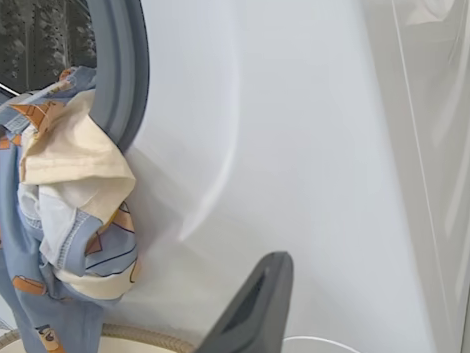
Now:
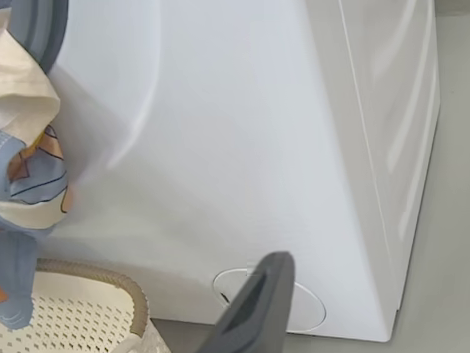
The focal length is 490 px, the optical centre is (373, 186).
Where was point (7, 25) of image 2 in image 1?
[89, 110]
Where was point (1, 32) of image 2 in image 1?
[82, 116]
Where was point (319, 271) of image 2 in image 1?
[378, 335]
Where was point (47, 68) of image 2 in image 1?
[125, 149]
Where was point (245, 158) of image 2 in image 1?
[310, 233]
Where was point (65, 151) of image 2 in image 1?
[136, 225]
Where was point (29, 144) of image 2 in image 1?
[105, 221]
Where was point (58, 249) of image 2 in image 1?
[124, 316]
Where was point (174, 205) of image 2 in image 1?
[237, 275]
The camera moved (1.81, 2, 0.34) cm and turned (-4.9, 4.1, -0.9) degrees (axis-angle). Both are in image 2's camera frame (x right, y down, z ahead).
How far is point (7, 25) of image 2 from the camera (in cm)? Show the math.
Same point in image 1: (89, 110)
Lens distortion: too large to triangulate
Estimated depth: about 30.4 cm
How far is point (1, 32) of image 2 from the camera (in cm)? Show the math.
Same point in image 1: (82, 116)
Lens distortion: too large to triangulate
Estimated depth: about 30.2 cm
